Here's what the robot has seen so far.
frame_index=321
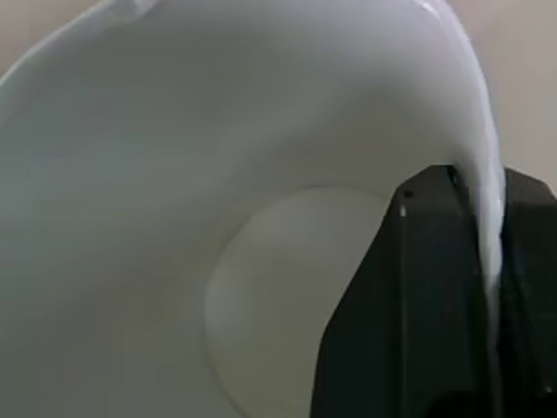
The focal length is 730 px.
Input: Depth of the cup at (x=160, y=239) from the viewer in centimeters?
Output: 12.3 cm
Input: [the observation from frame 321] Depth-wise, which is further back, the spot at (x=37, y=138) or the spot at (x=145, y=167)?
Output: The spot at (x=145, y=167)
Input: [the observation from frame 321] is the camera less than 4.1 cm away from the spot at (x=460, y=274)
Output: No
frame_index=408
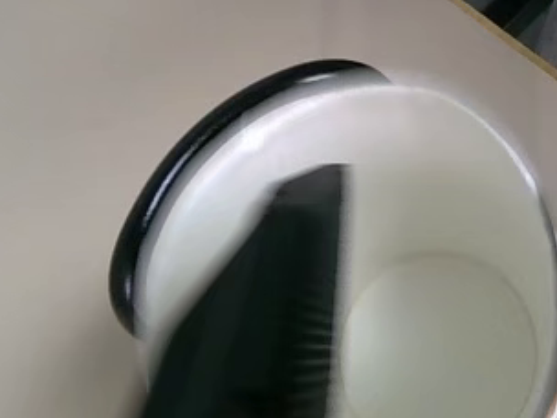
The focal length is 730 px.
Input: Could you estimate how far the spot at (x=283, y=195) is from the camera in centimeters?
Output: 9.5 cm
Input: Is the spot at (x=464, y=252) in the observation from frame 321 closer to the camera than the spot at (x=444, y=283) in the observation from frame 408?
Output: Yes
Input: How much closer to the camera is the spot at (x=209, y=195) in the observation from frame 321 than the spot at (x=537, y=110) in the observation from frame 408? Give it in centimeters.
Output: 11.0 cm
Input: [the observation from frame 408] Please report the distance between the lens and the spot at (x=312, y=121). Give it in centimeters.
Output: 14.2 cm
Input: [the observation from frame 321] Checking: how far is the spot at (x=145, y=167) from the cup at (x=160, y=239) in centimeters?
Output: 1.7 cm
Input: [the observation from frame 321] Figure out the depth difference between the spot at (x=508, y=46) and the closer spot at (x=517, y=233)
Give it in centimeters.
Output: 10.1 cm
